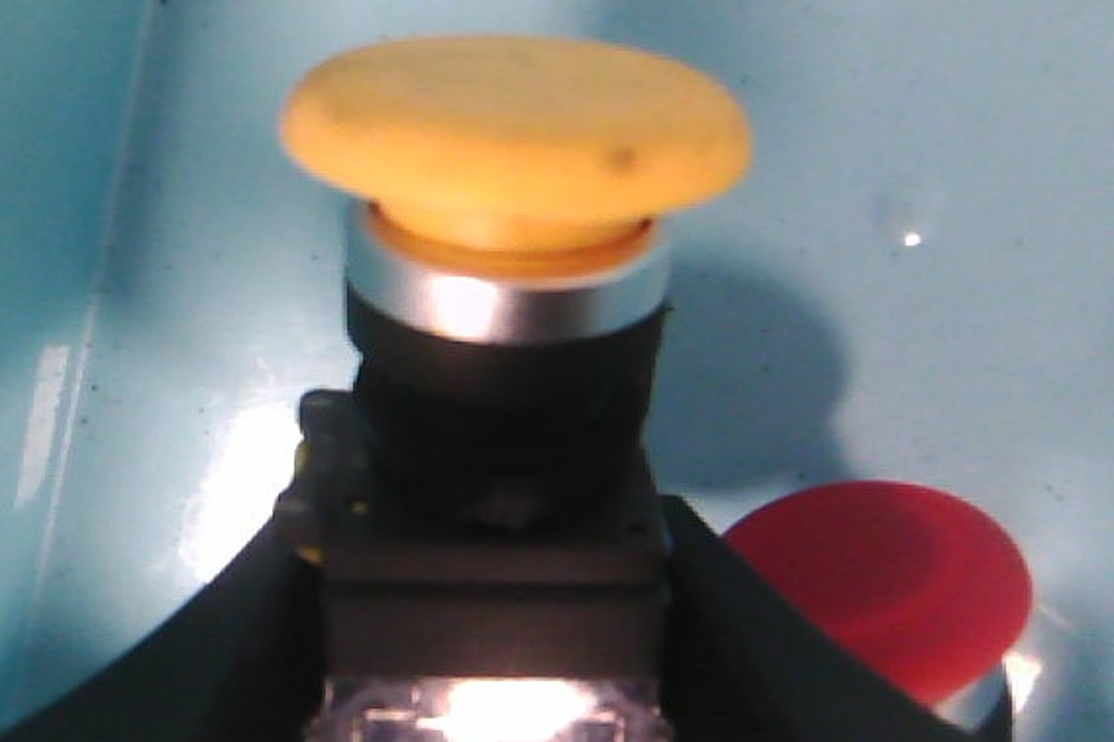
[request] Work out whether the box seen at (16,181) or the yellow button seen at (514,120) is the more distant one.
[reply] The box.
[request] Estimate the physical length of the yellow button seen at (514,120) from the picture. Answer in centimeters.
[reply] 3.7 cm.
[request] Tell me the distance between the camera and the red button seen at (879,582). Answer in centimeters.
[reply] 11.6 cm.
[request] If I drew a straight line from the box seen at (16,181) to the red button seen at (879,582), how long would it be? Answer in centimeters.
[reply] 11.8 cm.
